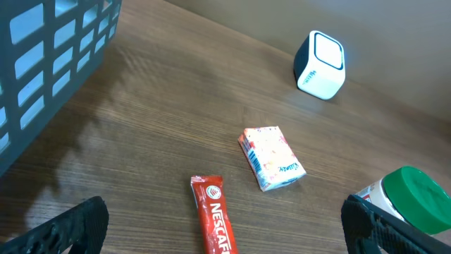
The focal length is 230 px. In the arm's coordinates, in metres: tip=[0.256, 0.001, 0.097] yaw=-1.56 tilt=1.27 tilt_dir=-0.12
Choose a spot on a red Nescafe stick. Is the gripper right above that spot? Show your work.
Red Nescafe stick: pixel (215, 230)
Where the gripper would land: below the picture
Error right in the picture ≈ 0.033 m
Error up in the picture ≈ 0.032 m
Picture right, in the arm's axes = (cos(yaw), sin(yaw)) = (cos(-1.56), sin(-1.56)) = (0.011, -1.000)
Picture up, in the arm's axes = (-sin(yaw), cos(yaw)) = (1.000, 0.011)
Move = error right × picture right + error up × picture up = 0.033 × (0.011, -1.000) + 0.032 × (1.000, 0.011) = (0.032, -0.033) m
New position = tip + move = (0.256, 0.001) + (0.032, -0.033) = (0.288, -0.032) m
Distance to move = √(0.032² + (-0.033)²) = 0.046 m
Lined up (within 0.02 m)? 0.046 ≥ 0.02, so no
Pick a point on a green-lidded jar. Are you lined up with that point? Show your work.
Green-lidded jar: pixel (407, 195)
Where the gripper would land: below the picture
Error right in the picture ≈ 0.200 m
Error up in the picture ≈ 0.063 m
Picture right, in the arm's axes = (cos(yaw), sin(yaw)) = (cos(-1.56), sin(-1.56)) = (0.011, -1.000)
Picture up, in the arm's axes = (-sin(yaw), cos(yaw)) = (1.000, 0.011)
Move = error right × picture right + error up × picture up = 0.200 × (0.011, -1.000) + 0.063 × (1.000, 0.011) = (0.065, -0.199) m
New position = tip + move = (0.256, 0.001) + (0.065, -0.199) = (0.321, -0.198) m
Distance to move = √(0.065² + (-0.199)²) = 0.209 m
Lined up (within 0.02 m)? 0.209 ≥ 0.02, so no
